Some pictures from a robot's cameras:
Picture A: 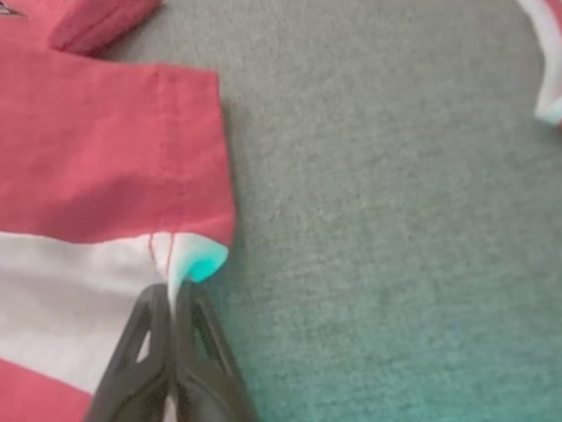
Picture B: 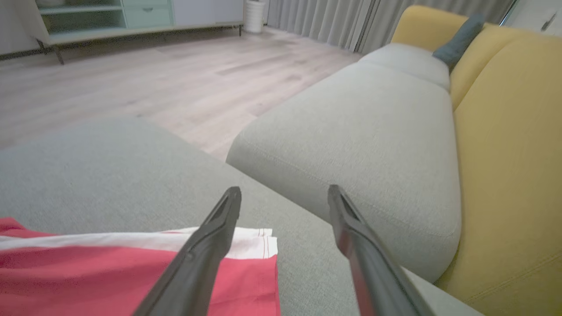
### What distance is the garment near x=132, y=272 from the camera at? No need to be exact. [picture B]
Maybe 20cm.

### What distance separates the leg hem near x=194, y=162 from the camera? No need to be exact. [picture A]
12cm from the camera.

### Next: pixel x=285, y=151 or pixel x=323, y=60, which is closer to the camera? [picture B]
Pixel x=285, y=151 is closest.

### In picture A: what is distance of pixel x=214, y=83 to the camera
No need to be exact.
Somewhere near 14cm.

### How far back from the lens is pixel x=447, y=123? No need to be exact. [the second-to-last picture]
Approximately 13cm.

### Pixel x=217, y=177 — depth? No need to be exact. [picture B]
That's 38cm.

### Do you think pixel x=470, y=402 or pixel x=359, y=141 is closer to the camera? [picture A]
The closer one is pixel x=470, y=402.

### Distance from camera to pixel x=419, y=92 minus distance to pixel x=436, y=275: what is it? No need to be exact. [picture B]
Approximately 49cm.

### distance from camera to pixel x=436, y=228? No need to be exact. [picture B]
Depth: 41cm.

